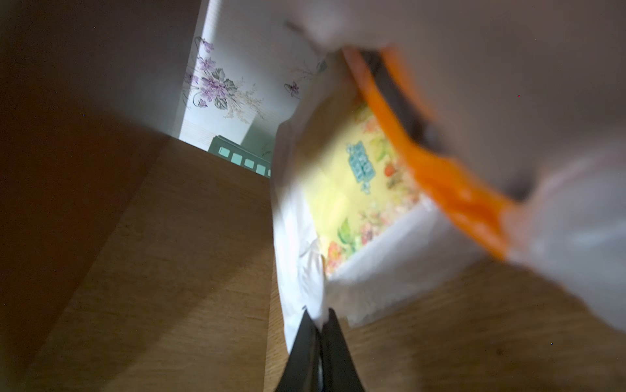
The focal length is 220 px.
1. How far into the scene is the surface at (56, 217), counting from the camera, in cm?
10.7 centimetres
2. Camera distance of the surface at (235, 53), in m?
0.323 metres
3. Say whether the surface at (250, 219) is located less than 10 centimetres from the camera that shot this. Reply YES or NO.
NO
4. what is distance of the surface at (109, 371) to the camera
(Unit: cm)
13.3 centimetres
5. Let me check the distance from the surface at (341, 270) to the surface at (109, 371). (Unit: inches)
6.4 inches
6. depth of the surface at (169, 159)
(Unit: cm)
23.2 centimetres
